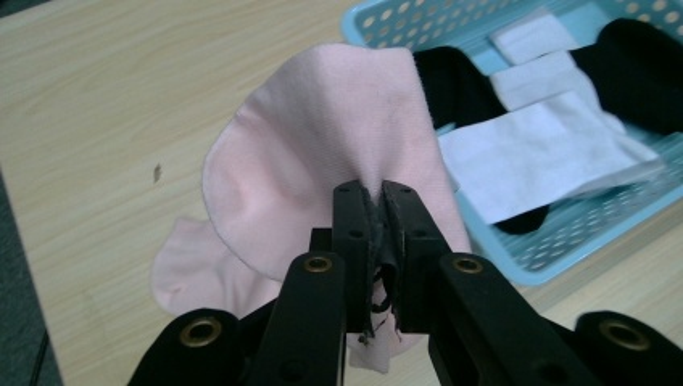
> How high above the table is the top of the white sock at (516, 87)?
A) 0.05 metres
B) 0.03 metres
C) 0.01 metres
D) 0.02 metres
B) 0.03 metres
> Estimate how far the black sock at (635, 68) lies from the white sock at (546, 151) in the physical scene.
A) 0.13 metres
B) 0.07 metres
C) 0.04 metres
A) 0.13 metres
